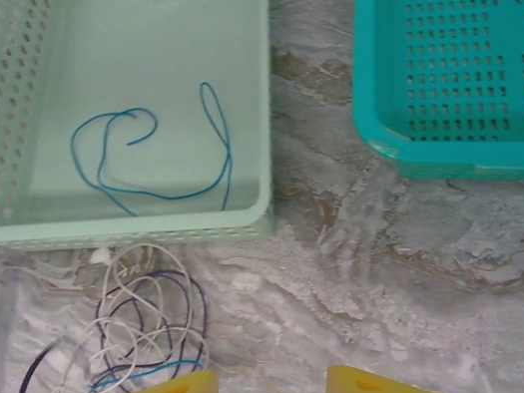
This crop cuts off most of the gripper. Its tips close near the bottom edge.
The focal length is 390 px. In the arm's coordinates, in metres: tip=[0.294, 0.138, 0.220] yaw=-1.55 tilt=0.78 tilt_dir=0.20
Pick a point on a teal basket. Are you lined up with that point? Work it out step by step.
Teal basket: at (471, 85)
Going straight down, the gripper lands at: (321, 376)
Offset right in the picture ~ 0.140 m
Offset up in the picture ~ 0.225 m
Picture right, in the arm's axes = (cos(yaw), sin(yaw)) = (cos(-1.55), sin(-1.55)) = (0.021, -1.000)
Picture up, in the arm's axes = (-sin(yaw), cos(yaw)) = (1.000, 0.021)
Move = offset right * picture right + offset up * picture up = 0.140 * (0.021, -1.000) + 0.225 * (1.000, 0.021) = (0.228, -0.135) m
Target = tip + move = (0.294, 0.138) + (0.228, -0.135) = (0.522, 0.003) m
Length of the move = sqrt(0.228**2 + (-0.135)**2) = 0.265 m
Lined up (within 0.02 m)? 0.265 >= 0.02, so no
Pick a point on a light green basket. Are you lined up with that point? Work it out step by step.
Light green basket: at (52, 64)
Going straight down, the gripper lands at: (321, 376)
Offset right in the picture ~ -0.259 m
Offset up in the picture ~ 0.312 m
Picture right, in the arm's axes = (cos(yaw), sin(yaw)) = (cos(-1.55), sin(-1.55)) = (0.021, -1.000)
Picture up, in the arm's axes = (-sin(yaw), cos(yaw)) = (1.000, 0.021)
Move = offset right * picture right + offset up * picture up = -0.259 * (0.021, -1.000) + 0.312 * (1.000, 0.021) = (0.307, 0.266) m
Target = tip + move = (0.294, 0.138) + (0.307, 0.266) = (0.601, 0.404) m
Length of the move = sqrt(0.307**2 + 0.266**2) = 0.406 m
Lined up (within 0.02 m)? 0.406 >= 0.02, so no
